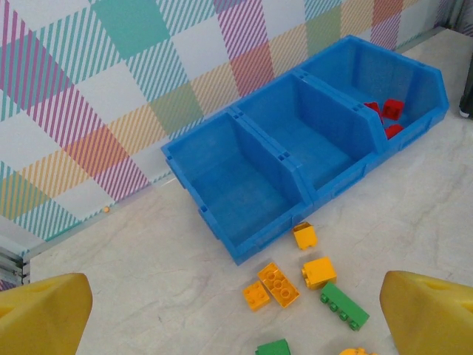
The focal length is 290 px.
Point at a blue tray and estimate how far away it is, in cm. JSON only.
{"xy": [283, 151], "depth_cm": 45.5}
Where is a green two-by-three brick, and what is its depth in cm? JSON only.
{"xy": [332, 296], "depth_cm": 39.3}
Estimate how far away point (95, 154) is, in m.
0.559
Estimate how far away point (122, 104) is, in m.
0.520
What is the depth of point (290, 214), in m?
0.454
